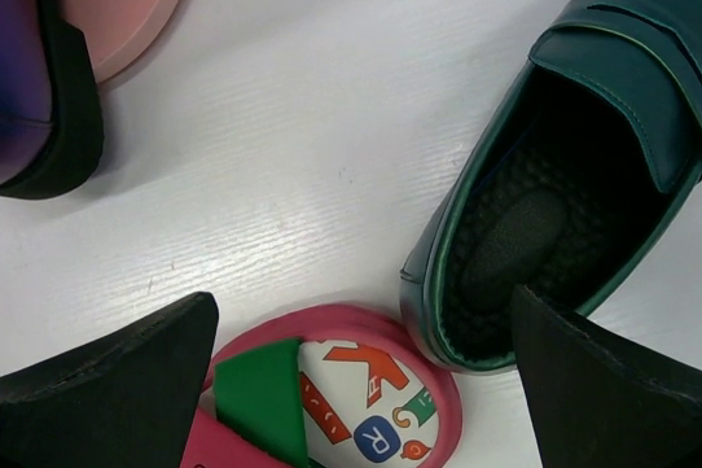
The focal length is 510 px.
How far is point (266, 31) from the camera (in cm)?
29.3
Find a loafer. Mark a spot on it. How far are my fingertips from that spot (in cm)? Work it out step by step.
Where the fingertips would meet: at (361, 302), depth ≈ 14.9 cm
Loafer: at (600, 141), depth ≈ 23.9 cm
Forward = object depth - fingertip depth = 23.9 - 14.9 = 9.0 cm
Right of the fingertips ≈ 10.9 cm
Down from the fingertips ≈ -6.3 cm
Total distance = sqrt(forward^2 + right^2 + down^2) = sqrt(9.0^2 + 10.9^2 + (-6.3)^2) = 15.5 cm
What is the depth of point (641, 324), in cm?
27.2
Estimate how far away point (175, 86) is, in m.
0.298
